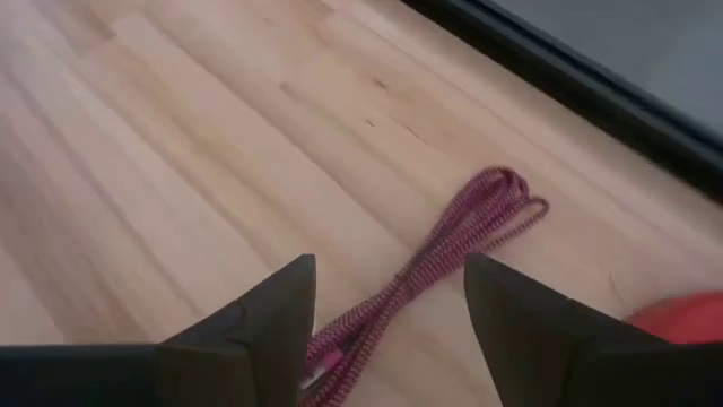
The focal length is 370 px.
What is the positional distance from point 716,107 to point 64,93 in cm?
40.2

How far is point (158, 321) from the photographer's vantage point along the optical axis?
0.17 meters

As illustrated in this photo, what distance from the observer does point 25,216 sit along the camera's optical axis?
0.20 meters

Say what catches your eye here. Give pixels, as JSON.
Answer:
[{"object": "magenta cable", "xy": [435, 266]}]

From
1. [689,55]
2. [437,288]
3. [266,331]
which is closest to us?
[266,331]

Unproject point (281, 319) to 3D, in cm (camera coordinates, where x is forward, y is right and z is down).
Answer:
(7.1, -1.5, 2.2)

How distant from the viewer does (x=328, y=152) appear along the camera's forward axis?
21.0 cm

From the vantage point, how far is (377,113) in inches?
8.68

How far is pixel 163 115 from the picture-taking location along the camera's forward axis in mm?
220

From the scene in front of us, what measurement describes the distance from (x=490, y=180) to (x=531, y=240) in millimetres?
37

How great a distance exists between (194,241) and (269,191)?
0.151ft

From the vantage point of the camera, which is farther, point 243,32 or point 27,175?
point 243,32

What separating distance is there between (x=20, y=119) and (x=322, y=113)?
0.598ft

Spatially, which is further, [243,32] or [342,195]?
[243,32]

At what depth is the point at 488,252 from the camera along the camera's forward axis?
18.6 cm

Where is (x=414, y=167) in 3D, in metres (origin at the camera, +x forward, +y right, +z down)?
(0.206, 0.031, -0.022)

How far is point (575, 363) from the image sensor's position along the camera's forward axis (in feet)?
0.20

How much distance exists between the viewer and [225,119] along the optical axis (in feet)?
0.72
